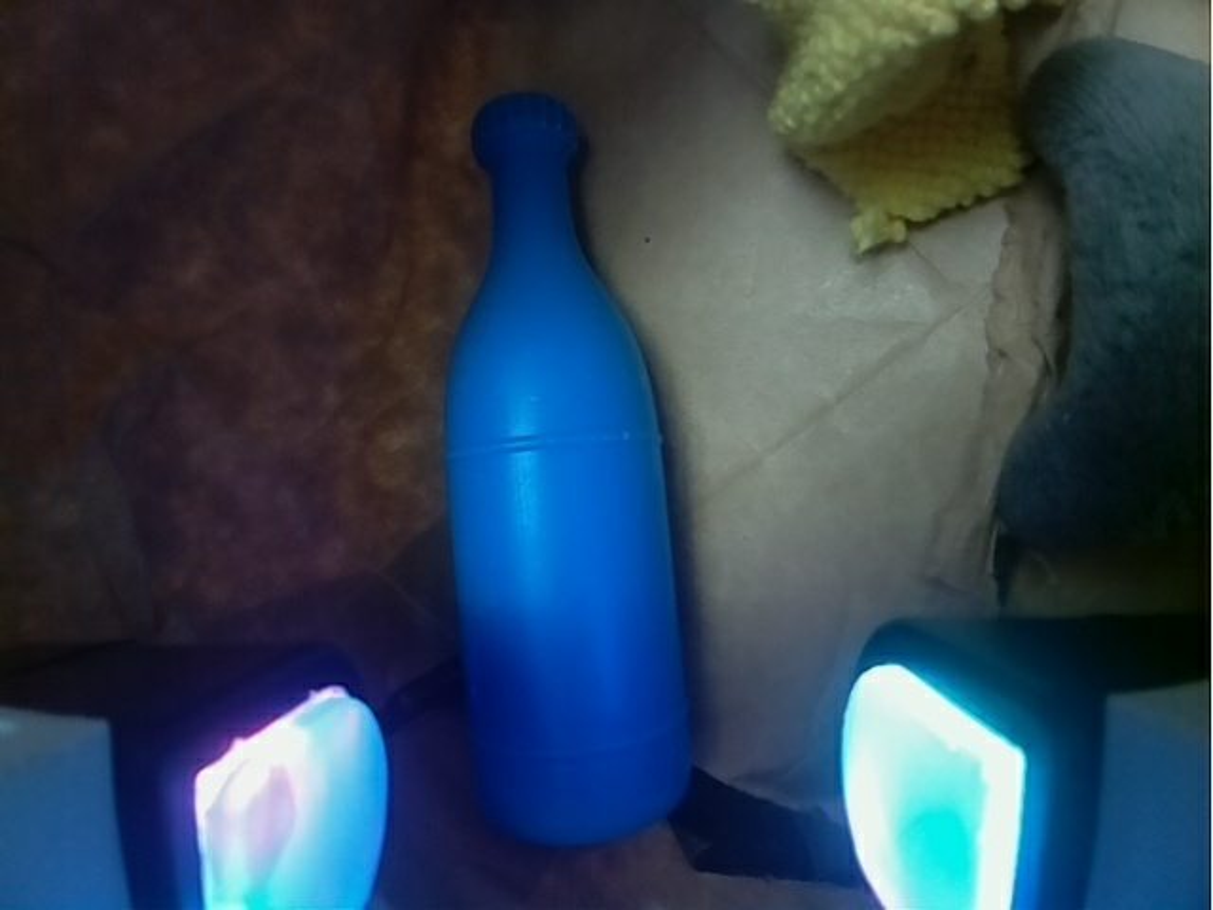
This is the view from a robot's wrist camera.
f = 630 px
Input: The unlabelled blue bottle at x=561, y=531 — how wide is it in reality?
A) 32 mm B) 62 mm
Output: A)
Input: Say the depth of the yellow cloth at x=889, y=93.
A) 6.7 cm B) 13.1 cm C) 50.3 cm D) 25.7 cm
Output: A)
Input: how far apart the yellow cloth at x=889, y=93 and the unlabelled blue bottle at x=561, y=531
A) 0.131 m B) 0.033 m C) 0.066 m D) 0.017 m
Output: C)
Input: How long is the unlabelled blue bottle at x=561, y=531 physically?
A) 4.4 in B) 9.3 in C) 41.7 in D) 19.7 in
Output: A)
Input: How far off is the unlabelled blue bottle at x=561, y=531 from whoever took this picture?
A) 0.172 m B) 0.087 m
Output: B)
